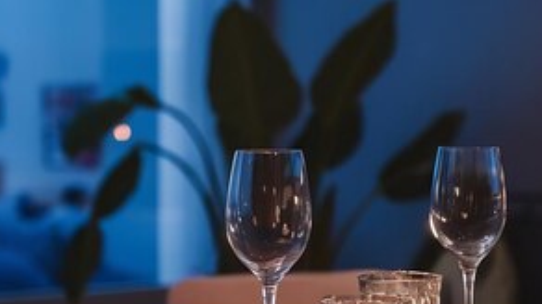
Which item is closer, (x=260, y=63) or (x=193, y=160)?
(x=260, y=63)

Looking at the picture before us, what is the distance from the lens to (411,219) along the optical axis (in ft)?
15.4

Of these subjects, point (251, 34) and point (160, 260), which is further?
point (160, 260)

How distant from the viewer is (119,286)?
5.02 m

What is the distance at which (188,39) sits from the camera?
17.0ft

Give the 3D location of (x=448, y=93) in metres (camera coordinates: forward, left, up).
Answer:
(4.54, -0.57, 0.19)

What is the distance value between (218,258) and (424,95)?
874mm

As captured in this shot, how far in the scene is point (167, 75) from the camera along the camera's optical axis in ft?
16.9

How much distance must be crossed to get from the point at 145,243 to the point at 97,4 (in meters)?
0.86

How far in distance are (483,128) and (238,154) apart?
124 inches

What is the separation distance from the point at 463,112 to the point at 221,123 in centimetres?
75

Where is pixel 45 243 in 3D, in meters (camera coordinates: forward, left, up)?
(4.84, 0.77, -0.31)

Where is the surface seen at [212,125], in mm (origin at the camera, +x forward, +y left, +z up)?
(5238, 215, 99)

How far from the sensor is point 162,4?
202 inches

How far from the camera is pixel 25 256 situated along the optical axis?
480 cm

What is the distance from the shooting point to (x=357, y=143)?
179 inches

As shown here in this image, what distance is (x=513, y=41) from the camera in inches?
170

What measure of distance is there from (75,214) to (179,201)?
434 mm

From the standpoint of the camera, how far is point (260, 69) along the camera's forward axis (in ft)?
14.3

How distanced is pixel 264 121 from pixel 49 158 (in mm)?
842

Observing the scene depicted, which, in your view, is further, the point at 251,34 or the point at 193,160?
the point at 193,160
